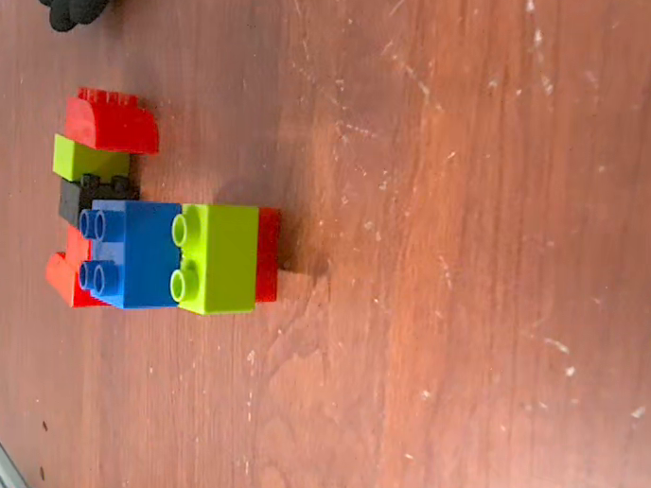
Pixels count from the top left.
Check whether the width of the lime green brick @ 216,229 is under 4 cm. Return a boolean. True
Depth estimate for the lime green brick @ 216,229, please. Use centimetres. About 19.2 cm
